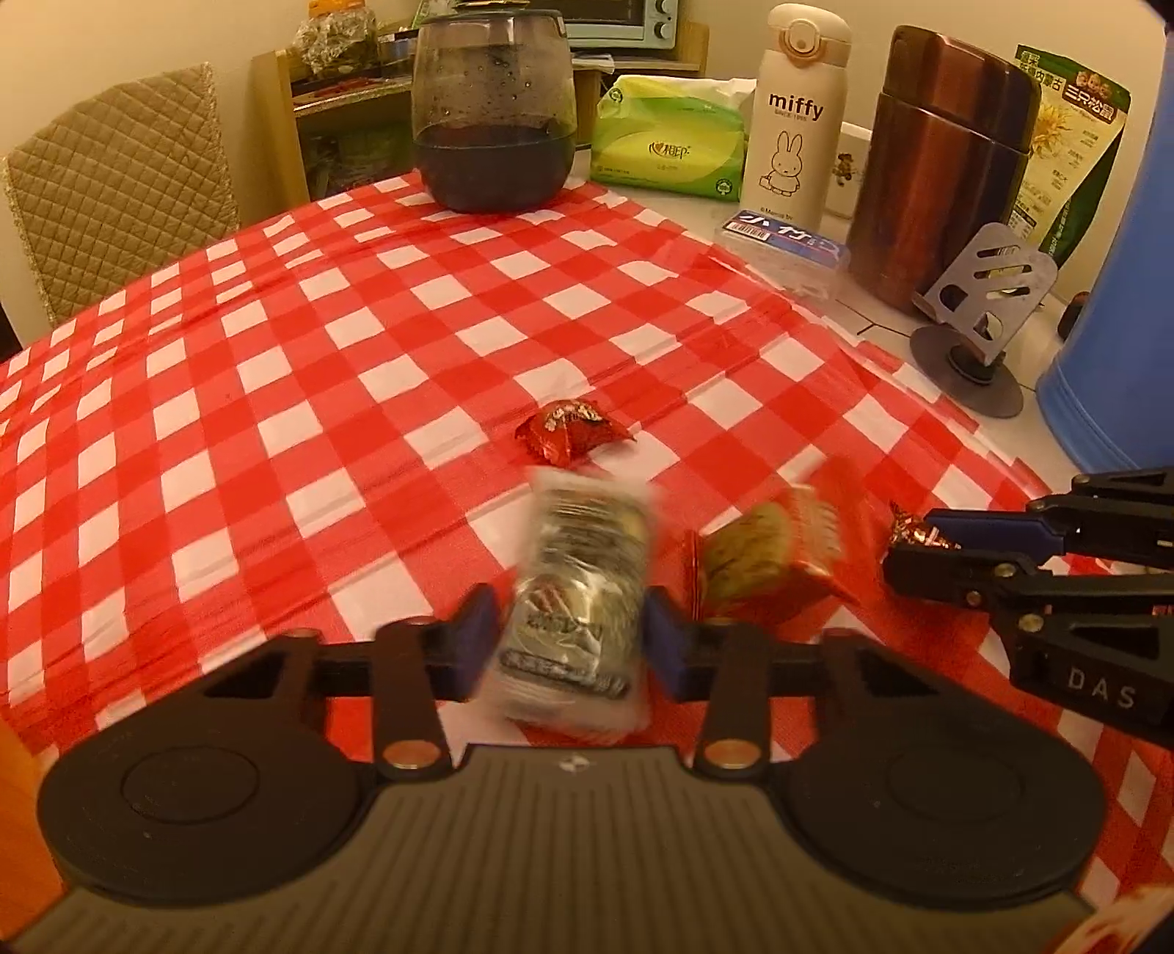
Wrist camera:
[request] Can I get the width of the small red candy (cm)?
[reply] 2.3 cm.
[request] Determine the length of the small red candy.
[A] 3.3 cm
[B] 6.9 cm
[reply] A
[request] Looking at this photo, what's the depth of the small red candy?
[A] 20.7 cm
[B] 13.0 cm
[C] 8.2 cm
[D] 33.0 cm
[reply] A
